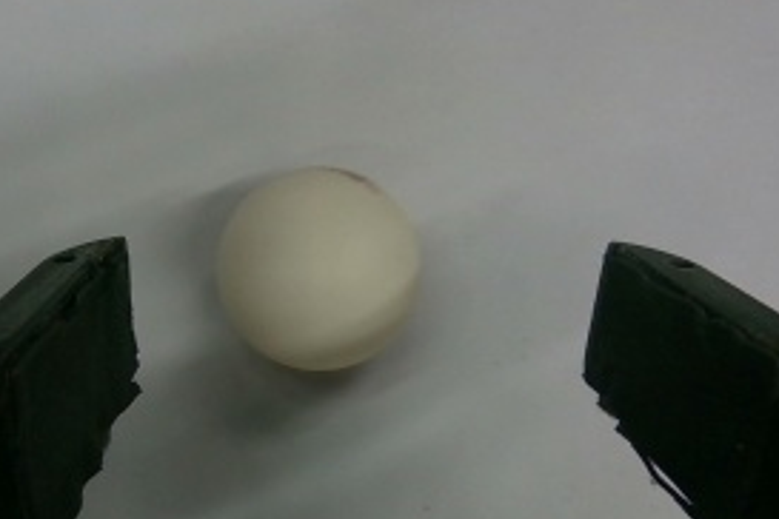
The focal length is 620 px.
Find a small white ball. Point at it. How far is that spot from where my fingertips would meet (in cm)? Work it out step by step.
Where the fingertips would meet: pixel (358, 298), depth ≈ 11.4 cm
Small white ball: pixel (318, 266), depth ≈ 10.6 cm
Forward = object depth − fingertip depth = 10.6 − 11.4 = -0.8 cm
Right of the fingertips ≈ -0.7 cm
Down from the fingertips ≈ -0.6 cm
Distance = √(forward² + right² + down²) = √((-0.8)² + (-0.7)² + (-0.6)²) = 1.2 cm
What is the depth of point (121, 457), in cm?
12.8
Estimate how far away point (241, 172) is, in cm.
14.6
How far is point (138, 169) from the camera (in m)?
0.14
